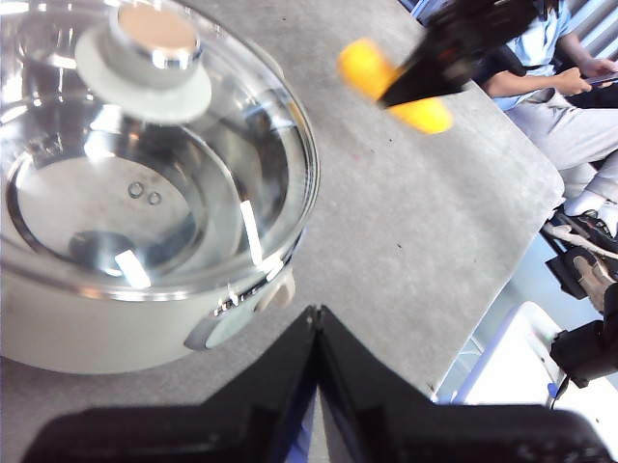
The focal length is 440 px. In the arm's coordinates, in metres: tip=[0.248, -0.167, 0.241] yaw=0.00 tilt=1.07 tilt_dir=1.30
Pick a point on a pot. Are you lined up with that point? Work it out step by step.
Pot: at (105, 328)
Where the gripper would land if it went straight down: (170, 458)
Error right in the image ≈ -0.059 m
Error up in the image ≈ 0.038 m
Image right, in the arm's axes = (cos(yaw), sin(yaw)) = (cos(0.00), sin(0.00)) = (1.000, 0.000)
Image up, in the arm's axes = (-sin(yaw), cos(yaw)) = (0.000, 1.000)
Move = error right × image right + error up × image up = -0.059 × (1.000, 0.000) + 0.038 × (0.000, 1.000) = (-0.059, 0.038) m
New position = tip + move = (0.248, -0.167) + (-0.059, 0.038) = (0.189, -0.129) m
Length of the move = √((-0.059)² + 0.038²) = 0.070 m
Lined up (within 0.02 m)? 0.070 ≥ 0.02, so no
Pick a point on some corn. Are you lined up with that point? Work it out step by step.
Corn: at (372, 72)
Where the gripper would land if it went straight down: (170, 458)
Error right in the image ≈ 0.099 m
Error up in the image ≈ 0.312 m
Image right, in the arm's axes = (cos(yaw), sin(yaw)) = (cos(0.00), sin(0.00)) = (1.000, 0.000)
Image up, in the arm's axes = (-sin(yaw), cos(yaw)) = (0.000, 1.000)
Move = error right × image right + error up × image up = 0.099 × (1.000, 0.000) + 0.312 × (0.000, 1.000) = (0.099, 0.312) m
New position = tip + move = (0.248, -0.167) + (0.099, 0.312) = (0.347, 0.145) m
Length of the move = √(0.099² + 0.312²) = 0.327 m
Lined up (within 0.02 m)? 0.327 ≥ 0.02, so no
